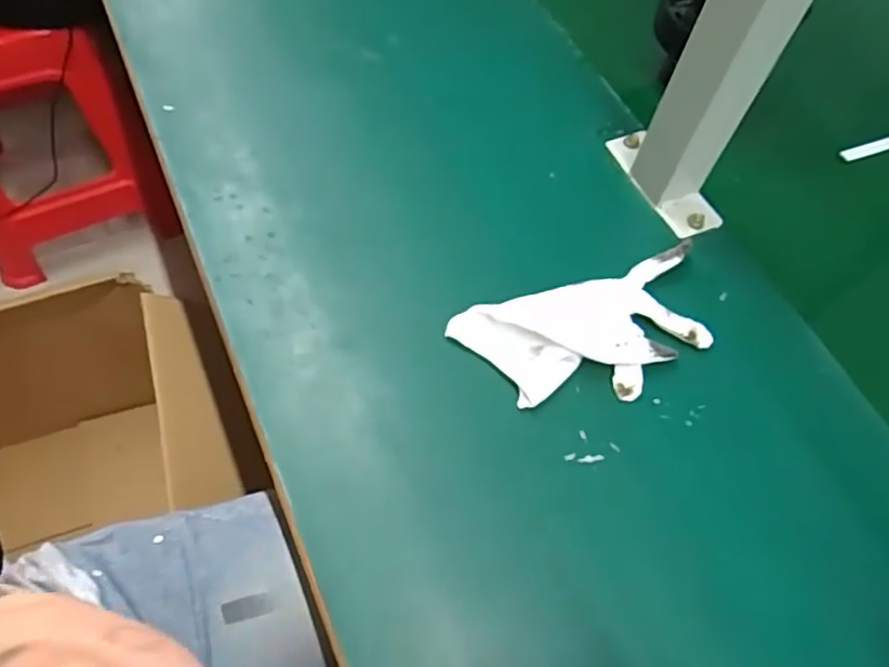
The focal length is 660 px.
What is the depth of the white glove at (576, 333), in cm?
41.5
